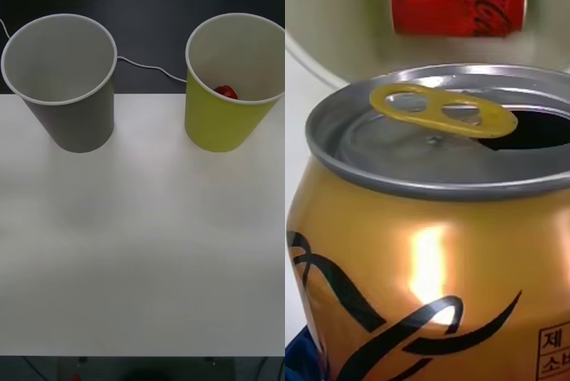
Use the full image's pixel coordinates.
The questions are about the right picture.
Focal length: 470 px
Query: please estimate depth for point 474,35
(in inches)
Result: Roughly 16.0 inches.
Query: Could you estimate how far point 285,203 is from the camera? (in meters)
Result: Close to 0.459 meters.
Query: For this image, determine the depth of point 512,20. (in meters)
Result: Approximately 0.388 meters.
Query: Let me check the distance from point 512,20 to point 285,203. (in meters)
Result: About 0.268 meters.
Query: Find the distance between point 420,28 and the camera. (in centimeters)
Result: It's roughly 40.5 centimeters from the lens.
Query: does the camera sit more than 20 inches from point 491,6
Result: No
